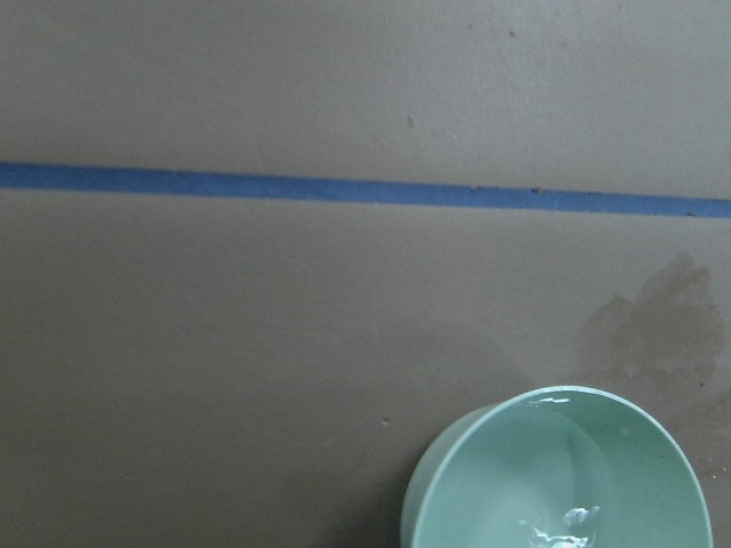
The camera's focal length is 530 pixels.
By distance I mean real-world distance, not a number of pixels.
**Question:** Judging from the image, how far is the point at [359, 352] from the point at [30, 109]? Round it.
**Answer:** I'd say 0.16 m.

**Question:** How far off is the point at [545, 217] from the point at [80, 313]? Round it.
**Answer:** I'd say 0.20 m.

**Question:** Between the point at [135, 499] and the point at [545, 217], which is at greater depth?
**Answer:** The point at [545, 217] sits farther back.

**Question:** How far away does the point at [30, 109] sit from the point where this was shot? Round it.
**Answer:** About 0.20 m.

